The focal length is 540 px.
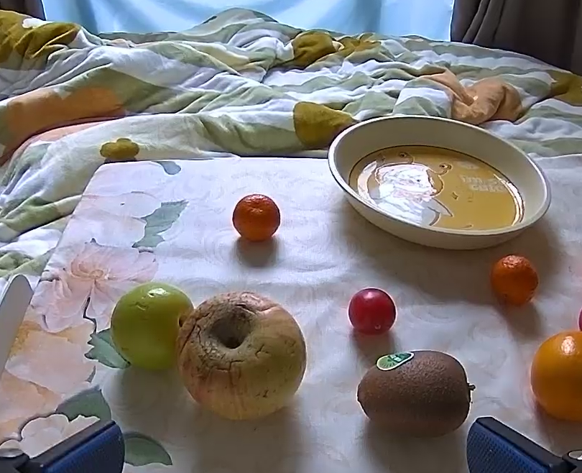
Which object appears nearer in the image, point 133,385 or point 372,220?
point 133,385

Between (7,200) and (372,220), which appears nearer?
(372,220)

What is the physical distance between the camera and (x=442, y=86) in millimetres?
1034

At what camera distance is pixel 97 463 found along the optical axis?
4.59 inches

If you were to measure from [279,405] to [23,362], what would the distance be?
181 mm

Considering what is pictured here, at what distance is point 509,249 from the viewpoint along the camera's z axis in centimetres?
42.0

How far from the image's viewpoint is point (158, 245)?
0.424 metres

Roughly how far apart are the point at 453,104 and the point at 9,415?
3.111 ft

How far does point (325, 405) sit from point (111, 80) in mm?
864

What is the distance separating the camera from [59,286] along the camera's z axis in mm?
385

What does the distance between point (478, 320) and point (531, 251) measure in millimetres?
104

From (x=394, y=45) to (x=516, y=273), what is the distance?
1.057 metres

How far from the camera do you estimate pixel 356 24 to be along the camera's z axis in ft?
5.346

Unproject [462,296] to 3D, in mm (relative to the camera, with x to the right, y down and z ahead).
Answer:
(126, 42, 378)

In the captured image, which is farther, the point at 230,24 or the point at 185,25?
the point at 185,25

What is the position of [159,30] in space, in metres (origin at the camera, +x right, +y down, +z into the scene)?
(-0.421, -0.673, 1.610)

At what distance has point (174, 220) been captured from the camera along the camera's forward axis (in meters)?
0.450

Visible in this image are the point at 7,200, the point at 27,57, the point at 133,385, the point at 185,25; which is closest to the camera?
the point at 133,385

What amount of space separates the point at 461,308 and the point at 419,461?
5.12 inches

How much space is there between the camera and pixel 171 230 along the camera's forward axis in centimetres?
44.0

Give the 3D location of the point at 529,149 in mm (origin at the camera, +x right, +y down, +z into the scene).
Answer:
(459, -177, 959)

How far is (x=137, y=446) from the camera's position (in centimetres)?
28.3

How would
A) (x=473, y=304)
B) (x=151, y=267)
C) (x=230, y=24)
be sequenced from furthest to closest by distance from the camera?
(x=230, y=24)
(x=151, y=267)
(x=473, y=304)
